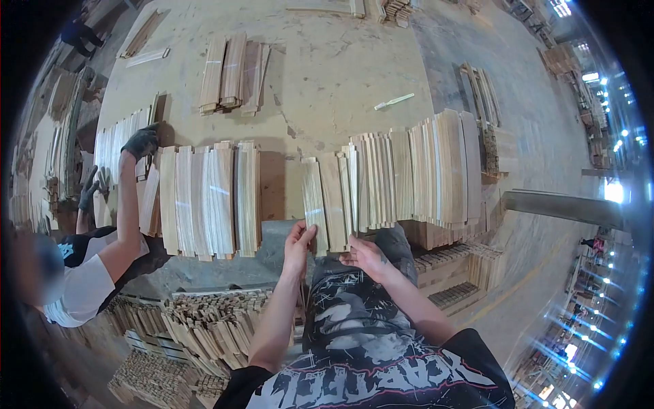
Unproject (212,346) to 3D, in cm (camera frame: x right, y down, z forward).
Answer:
(-62.9, 76.6, 85.3)

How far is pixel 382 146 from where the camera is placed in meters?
0.504

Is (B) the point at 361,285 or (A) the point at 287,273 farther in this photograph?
(B) the point at 361,285

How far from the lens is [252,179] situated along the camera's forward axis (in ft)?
1.357

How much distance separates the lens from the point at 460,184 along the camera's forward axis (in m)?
0.352

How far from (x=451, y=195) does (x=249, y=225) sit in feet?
1.363

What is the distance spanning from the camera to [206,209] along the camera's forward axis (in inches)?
15.22

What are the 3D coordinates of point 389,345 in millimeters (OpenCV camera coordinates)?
(106, 228, 282)

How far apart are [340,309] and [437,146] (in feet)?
1.342

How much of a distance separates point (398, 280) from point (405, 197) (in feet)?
0.691

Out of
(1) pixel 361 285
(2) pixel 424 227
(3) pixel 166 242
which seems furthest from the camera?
(2) pixel 424 227

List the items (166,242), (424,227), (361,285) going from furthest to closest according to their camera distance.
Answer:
(424,227)
(361,285)
(166,242)

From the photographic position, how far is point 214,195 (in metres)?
0.385

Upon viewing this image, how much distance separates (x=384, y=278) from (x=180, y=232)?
0.476m

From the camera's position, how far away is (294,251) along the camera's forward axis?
1.476ft

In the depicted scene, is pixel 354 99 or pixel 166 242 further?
pixel 354 99

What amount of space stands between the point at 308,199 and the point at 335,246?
132mm

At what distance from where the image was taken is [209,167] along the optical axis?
37.8 cm

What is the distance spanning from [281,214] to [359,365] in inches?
15.42

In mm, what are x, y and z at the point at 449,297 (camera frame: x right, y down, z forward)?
(955, 683, 1306)

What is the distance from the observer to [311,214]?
0.502 m

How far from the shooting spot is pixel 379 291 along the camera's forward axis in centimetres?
47.1

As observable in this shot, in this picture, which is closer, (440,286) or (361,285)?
(361,285)
